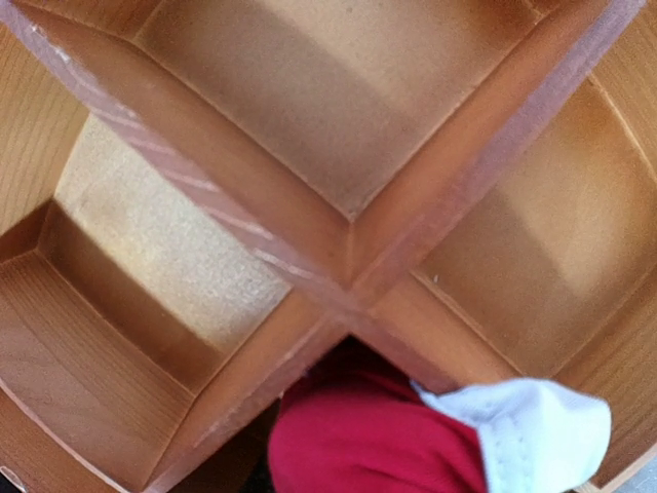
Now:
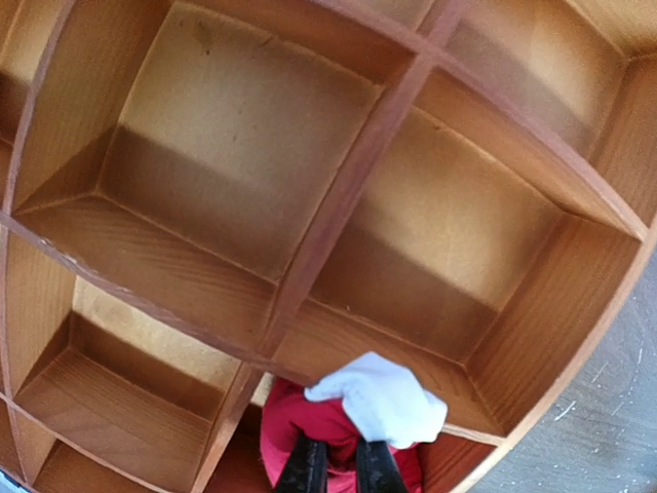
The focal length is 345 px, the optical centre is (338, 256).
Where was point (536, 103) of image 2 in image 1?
out of view
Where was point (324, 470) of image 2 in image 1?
on the gripper
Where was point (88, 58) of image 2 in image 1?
out of view
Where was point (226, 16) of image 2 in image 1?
out of view
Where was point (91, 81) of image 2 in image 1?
out of view
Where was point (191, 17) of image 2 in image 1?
out of view
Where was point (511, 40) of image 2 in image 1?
out of view
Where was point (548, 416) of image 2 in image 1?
hidden
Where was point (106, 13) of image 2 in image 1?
out of view
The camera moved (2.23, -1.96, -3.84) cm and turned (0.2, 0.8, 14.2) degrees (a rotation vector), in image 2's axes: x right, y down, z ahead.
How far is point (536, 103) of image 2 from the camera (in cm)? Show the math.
Same point in image 1: out of view, so can't triangulate
Depth by eye ≈ 10.8 cm
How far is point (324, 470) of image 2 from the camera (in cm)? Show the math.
Same point in image 1: it moves with the camera, so can't triangulate
Depth by eye ≈ 6.8 cm
